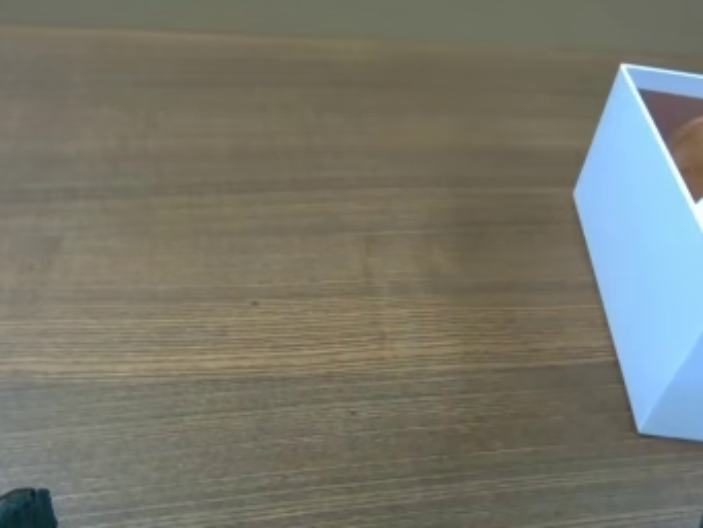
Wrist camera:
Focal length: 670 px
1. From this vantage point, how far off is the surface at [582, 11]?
619 millimeters
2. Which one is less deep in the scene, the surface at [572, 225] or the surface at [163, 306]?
the surface at [163, 306]
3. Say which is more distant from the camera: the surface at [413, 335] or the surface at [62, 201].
the surface at [62, 201]
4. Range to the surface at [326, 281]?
353 millimeters
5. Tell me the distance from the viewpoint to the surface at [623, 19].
628 millimeters
